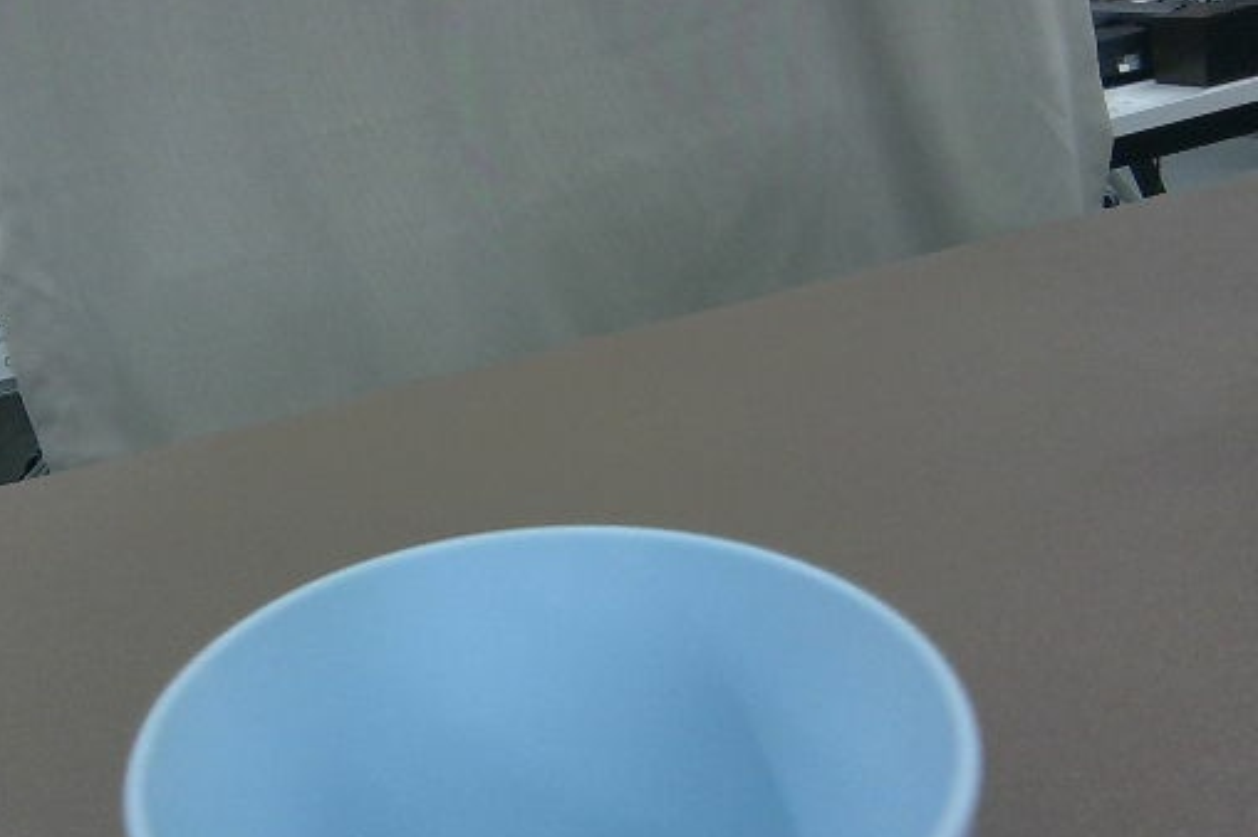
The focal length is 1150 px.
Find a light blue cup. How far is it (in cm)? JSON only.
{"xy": [560, 726], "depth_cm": 17.5}
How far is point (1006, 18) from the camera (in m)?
1.029
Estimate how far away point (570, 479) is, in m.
0.382
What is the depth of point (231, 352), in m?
1.112
